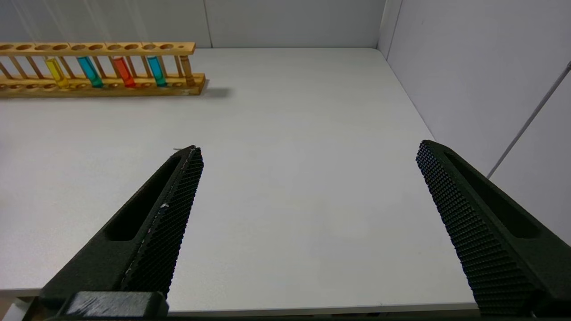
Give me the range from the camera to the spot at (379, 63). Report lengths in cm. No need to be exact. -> 73 centimeters
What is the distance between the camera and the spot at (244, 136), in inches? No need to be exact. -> 19 inches
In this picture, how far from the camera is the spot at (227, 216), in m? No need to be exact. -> 0.33 meters
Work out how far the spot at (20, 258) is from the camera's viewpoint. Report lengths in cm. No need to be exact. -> 25 centimeters
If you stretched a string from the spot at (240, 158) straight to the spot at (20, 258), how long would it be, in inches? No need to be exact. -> 10 inches
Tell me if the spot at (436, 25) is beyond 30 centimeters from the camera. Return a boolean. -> true
